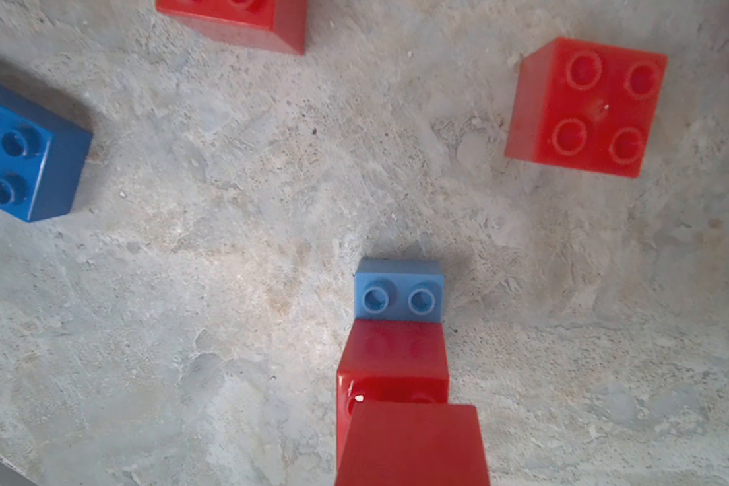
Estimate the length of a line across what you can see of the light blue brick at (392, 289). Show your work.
True size: about 3.1 cm
Endpoints: (355, 288), (443, 292)
Apparent size = sqrt((443 - 355)^2 + (292 - 288)^2) = 88 px
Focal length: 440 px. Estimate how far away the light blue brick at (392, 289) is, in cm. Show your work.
Depth = focal length * true size / apparent size = 440 * 3.1 / 88 = 15.5 cm
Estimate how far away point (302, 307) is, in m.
0.18
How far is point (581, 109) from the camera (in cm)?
12.5
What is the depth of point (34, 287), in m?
0.18
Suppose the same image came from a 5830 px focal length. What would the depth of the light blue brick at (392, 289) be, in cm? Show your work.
Depth = focal length * true size / apparent size = 5830 * 3.1 / 88 = 205.4 cm
